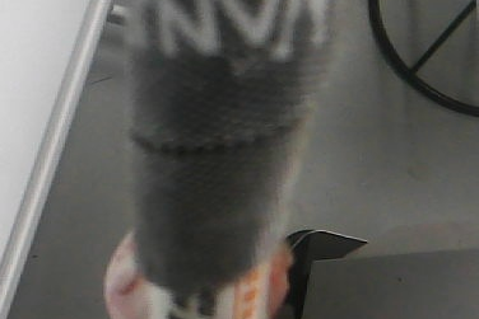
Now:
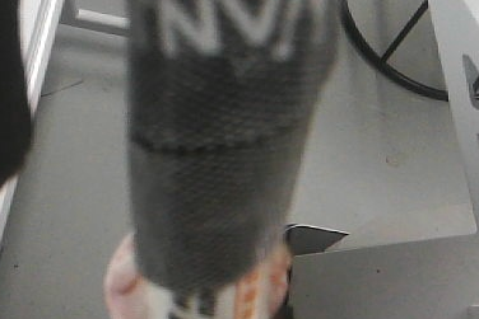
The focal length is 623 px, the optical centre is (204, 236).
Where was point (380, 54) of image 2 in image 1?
[410, 65]
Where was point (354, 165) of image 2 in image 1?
[377, 175]
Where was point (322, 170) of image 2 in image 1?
[345, 178]
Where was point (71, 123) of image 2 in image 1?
[99, 115]
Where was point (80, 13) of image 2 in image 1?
[115, 9]
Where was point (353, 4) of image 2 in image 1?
[387, 16]
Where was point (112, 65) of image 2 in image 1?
hidden
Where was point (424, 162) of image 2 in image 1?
[447, 176]
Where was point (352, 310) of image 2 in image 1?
[370, 317]
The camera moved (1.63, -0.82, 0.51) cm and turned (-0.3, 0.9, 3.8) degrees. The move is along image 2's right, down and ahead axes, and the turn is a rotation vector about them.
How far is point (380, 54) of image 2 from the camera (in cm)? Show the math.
In image 1: (410, 65)
Lens distortion: small
With the camera's turn undone = (410, 65) rotated by (0.3, -0.9, -3.8) degrees = (388, 49)
Disparity in x = 388 - 380 = 8 px, too small to triangulate
Depth ≈ 125.7 cm
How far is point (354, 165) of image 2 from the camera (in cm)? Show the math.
In image 1: (377, 175)
Lens distortion: small
With the camera's turn undone = (377, 175) rotated by (0.3, -0.9, -3.8) degrees = (362, 161)
Disparity in x = 362 - 354 = 8 px, too small to triangulate
Depth ≈ 119.5 cm
